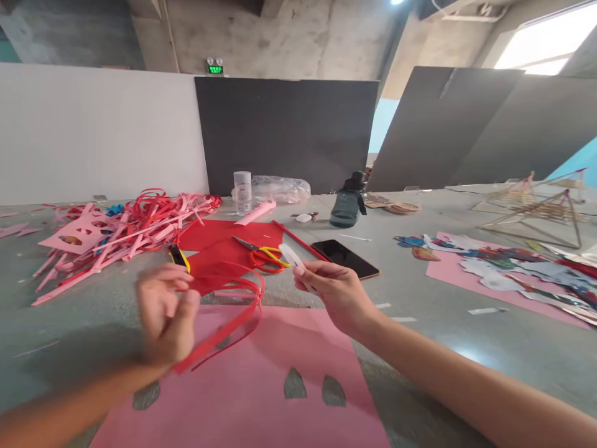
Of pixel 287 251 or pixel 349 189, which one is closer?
pixel 287 251

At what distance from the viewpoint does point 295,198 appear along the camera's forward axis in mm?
839

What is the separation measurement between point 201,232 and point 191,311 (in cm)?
40.0

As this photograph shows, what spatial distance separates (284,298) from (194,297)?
207 millimetres

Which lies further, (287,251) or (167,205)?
(167,205)

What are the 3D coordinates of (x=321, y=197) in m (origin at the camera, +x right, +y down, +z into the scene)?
(0.104, -0.167, 0.988)

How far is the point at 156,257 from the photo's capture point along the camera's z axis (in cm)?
43.0

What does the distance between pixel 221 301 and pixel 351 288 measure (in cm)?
23.2

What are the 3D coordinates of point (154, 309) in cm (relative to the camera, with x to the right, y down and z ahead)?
(-15.2, 12.1, 18.2)

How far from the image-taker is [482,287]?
1.613 feet

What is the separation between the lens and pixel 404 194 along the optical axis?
1138 millimetres

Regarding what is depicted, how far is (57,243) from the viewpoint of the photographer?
1.274 ft

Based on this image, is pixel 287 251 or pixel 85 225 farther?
pixel 85 225

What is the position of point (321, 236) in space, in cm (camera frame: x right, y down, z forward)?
(6.4, 4.9, 61.6)

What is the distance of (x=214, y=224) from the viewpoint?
0.596 metres

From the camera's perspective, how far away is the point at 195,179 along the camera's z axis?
2.720ft

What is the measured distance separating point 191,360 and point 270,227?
467 millimetres

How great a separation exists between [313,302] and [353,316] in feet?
0.435

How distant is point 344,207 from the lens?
63.3 centimetres

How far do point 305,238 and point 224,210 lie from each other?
371 mm

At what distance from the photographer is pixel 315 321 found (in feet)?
1.100
